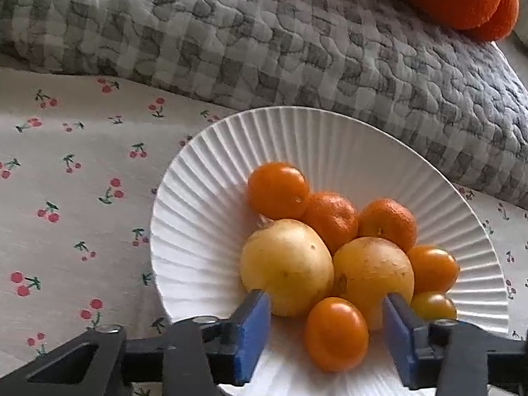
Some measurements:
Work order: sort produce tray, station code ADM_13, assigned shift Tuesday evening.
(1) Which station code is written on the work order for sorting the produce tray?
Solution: The station code on the work order is ADM_13.
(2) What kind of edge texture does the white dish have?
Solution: Fluted, with radiating ridges
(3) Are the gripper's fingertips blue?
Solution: Yes, they are blue.
(4) the orange tomato at (x=335, y=332) broader than 0.067 meters
Solution: no
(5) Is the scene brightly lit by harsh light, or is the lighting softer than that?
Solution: The lighting is soft and fairly muted, without harsh glare.
(6) Range to the grey checked quilt at (x=220, y=30), in metres?
Solution: around 0.29 meters
